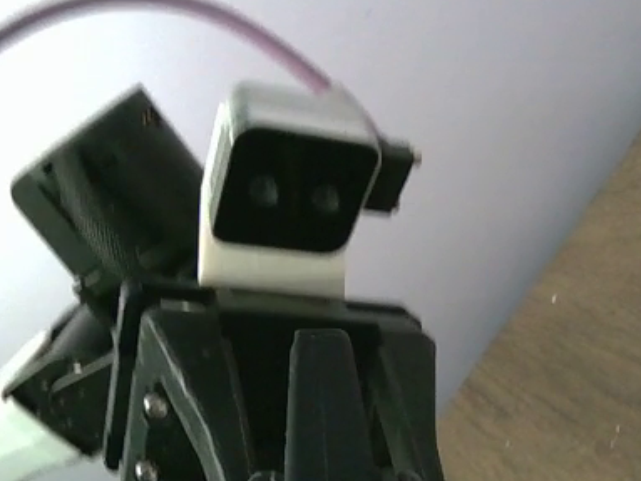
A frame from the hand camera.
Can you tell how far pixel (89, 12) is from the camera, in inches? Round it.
Approximately 26 in.
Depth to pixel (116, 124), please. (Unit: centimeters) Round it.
The depth is 25 cm.
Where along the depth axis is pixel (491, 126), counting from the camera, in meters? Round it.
I'd say 0.73 m.
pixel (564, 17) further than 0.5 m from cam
yes
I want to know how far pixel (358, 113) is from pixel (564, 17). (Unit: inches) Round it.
~25 in
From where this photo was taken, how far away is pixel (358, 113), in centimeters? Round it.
About 19 cm from the camera.
